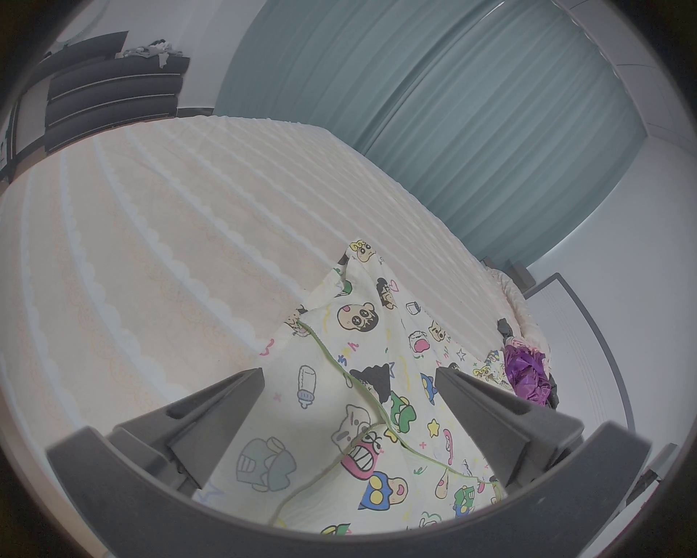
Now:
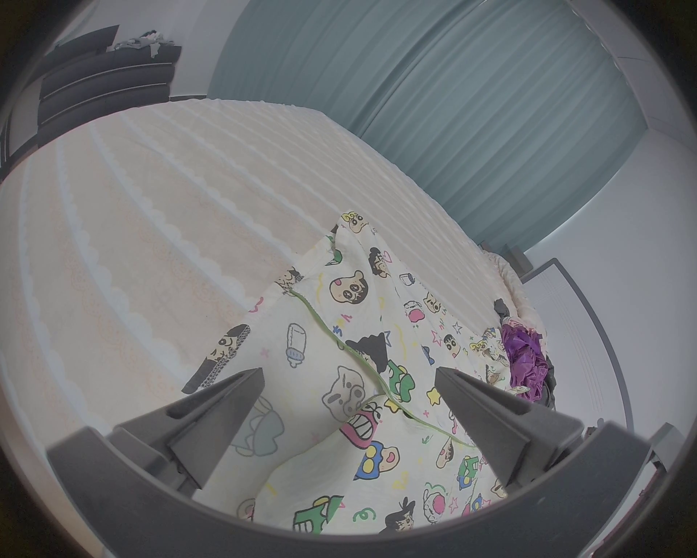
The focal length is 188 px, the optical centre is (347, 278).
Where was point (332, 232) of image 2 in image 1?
[340, 264]
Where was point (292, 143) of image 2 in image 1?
[298, 166]
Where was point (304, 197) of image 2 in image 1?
[311, 227]
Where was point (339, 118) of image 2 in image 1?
[343, 136]
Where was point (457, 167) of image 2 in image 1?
[460, 184]
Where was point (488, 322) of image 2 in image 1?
[491, 344]
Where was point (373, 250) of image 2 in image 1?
[380, 280]
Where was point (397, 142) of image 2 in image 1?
[400, 161]
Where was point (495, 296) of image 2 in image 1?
[498, 316]
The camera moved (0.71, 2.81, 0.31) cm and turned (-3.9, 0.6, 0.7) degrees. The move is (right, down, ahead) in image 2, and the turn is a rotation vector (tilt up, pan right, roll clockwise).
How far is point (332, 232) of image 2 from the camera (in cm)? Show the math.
Match in image 1: (340, 264)
Lens distortion: small
Without the rotation = (340, 264) rotated by (3.9, -0.6, -0.7) degrees = (338, 251)
Shift in y = 251 - 232 = 19 px
Pixels from centre = 251 - 278 = -27 px
Depth = (focal length * move down - pixels from centre * move ahead) / shift = (188 * 2.81 - (-27) * 0.31) / 19 = (528.28 - (-8.37)) / 19 = 536.65 / 19 = 28.2 cm
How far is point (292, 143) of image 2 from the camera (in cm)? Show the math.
Match in image 1: (298, 166)
Lens distortion: too large to triangulate
Depth ~ 39.6 cm
